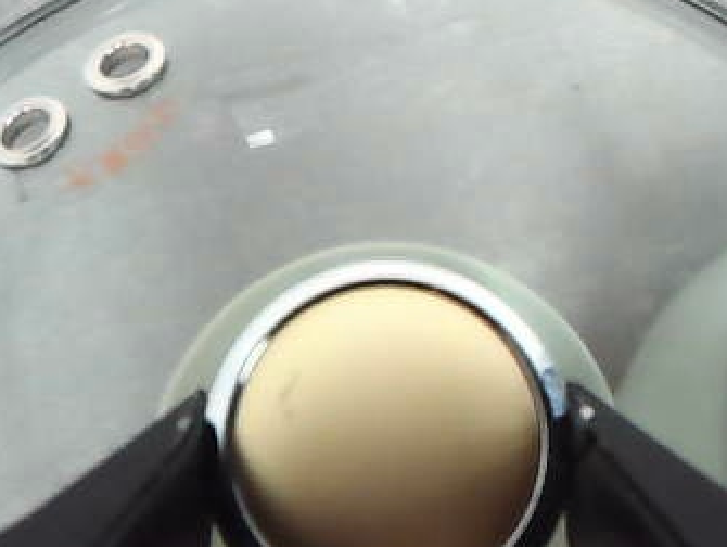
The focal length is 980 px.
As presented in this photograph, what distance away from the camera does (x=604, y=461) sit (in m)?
0.107

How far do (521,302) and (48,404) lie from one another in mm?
296

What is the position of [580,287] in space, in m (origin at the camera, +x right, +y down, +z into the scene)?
(0.088, 0.006, 0.398)

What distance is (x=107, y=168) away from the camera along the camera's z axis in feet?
1.325

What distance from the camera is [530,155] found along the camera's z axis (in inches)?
16.17

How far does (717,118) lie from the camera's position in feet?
1.277

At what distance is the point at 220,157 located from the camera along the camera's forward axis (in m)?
0.413

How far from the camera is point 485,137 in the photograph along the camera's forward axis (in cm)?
41.4

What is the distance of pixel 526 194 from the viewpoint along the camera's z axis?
1.343 feet

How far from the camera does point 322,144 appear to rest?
0.416 meters

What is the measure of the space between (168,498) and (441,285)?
0.128ft

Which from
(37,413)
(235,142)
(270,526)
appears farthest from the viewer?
(235,142)

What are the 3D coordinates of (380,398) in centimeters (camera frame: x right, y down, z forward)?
(0.2, 1.4, 11.4)

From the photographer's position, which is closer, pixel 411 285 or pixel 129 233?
pixel 411 285

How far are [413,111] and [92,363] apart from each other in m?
0.166

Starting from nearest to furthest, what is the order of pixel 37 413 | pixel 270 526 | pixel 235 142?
pixel 270 526, pixel 37 413, pixel 235 142

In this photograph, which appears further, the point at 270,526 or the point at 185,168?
the point at 185,168

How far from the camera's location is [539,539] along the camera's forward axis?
4.40 inches

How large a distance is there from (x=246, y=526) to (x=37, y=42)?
0.103 metres

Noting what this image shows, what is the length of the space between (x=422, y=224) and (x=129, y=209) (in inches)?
4.77

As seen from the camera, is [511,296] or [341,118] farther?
[341,118]

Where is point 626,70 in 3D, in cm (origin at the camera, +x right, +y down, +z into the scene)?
(10.8, -8.4, 40.0)

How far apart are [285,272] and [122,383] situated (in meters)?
0.277
